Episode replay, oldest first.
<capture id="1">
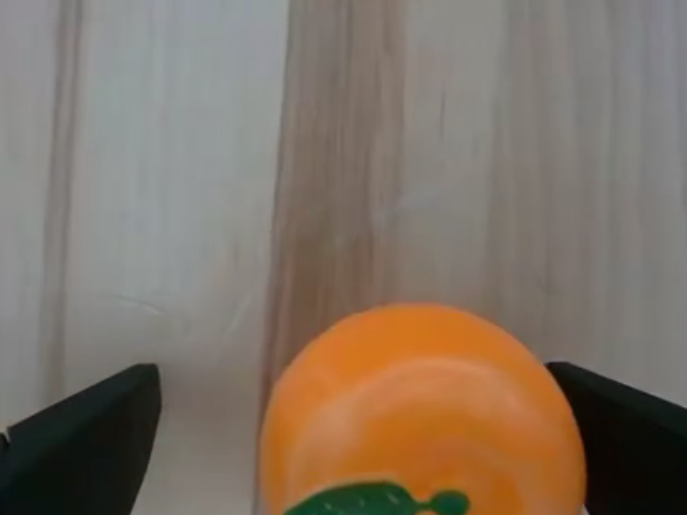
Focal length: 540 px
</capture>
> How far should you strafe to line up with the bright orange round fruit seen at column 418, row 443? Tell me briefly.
That's 6 millimeters to the right.
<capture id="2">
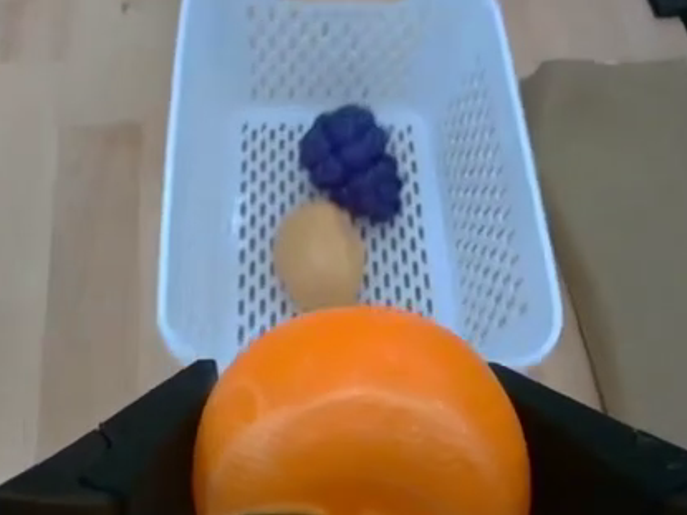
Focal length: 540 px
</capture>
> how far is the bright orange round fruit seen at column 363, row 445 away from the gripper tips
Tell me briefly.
approx 38 millimeters
